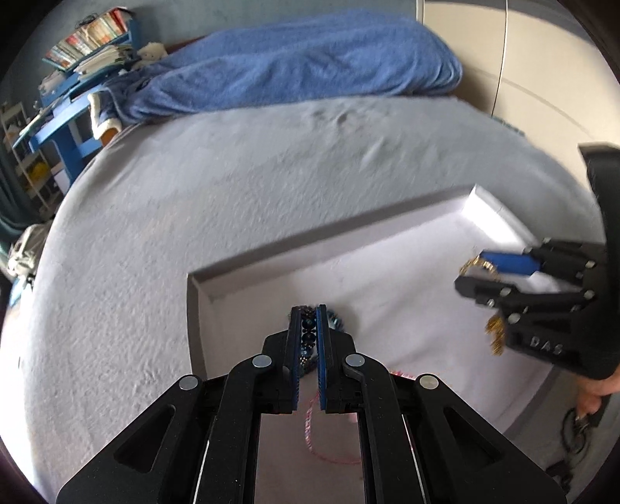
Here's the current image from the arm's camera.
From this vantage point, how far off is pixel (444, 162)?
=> approximately 32.8 centimeters
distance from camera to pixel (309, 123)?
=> approximately 42.7 centimeters
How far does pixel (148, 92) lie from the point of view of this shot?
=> approximately 50.9 centimeters
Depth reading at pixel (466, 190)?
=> approximately 21.3 centimeters
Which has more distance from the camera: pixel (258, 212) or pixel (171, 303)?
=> pixel (258, 212)
